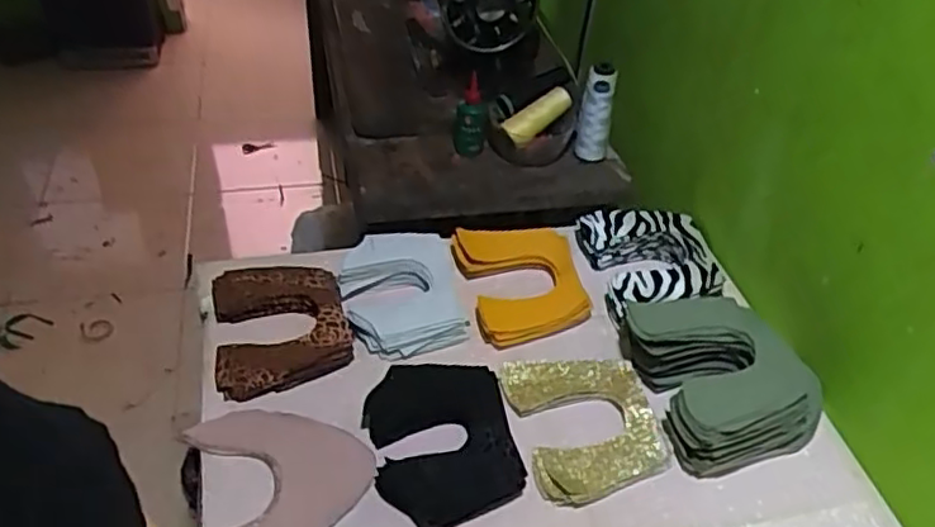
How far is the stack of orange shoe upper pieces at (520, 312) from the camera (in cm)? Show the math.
Endpoints: (462, 228), (505, 348)
True span: about 14.4 cm
Span in pixels = sqrt((505 - 462)^2 + (348 - 228)^2) = 127 px
Focal length: about 780 px
Depth = focal length * true span / span in pixels = 780 * 14.4 / 127 = 88.4 cm
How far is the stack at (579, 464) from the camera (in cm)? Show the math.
Endpoints: (544, 361), (596, 501)
True span: about 14.3 cm
Span in pixels = sqrt((596 - 544)^2 + (501 - 361)^2) = 149 px
Depth = focal length * true span / span in pixels = 780 * 14.3 / 149 = 74.9 cm
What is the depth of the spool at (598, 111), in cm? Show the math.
Endpoints: (602, 62), (589, 162)
True span: about 14.2 cm
Span in pixels = sqrt((602 - 589)^2 + (162 - 62)^2) = 101 px
Depth = focal length * true span / span in pixels = 780 * 14.2 / 101 = 109.7 cm
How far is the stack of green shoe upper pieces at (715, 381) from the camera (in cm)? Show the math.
Endpoints: (640, 379), (818, 379)
True span: about 17.5 cm
Span in pixels = 818 - 640 = 178 px
Depth = focal length * true span / span in pixels = 780 * 17.5 / 178 = 76.7 cm
